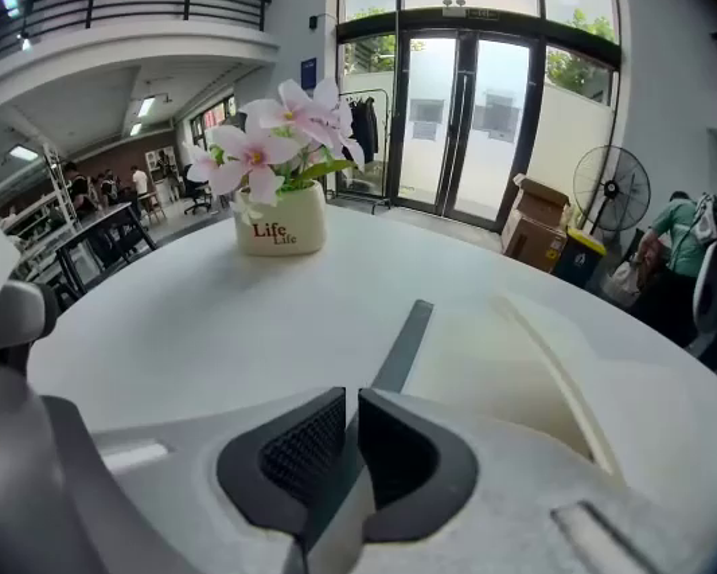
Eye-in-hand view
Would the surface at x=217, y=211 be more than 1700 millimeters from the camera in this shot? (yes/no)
Yes.

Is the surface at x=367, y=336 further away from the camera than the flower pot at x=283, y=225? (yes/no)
No.

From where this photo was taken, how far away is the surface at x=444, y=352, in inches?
5.9

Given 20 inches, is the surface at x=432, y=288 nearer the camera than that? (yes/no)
Yes.

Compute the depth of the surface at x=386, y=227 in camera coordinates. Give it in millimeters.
338

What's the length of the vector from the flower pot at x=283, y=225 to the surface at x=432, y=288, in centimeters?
18.1

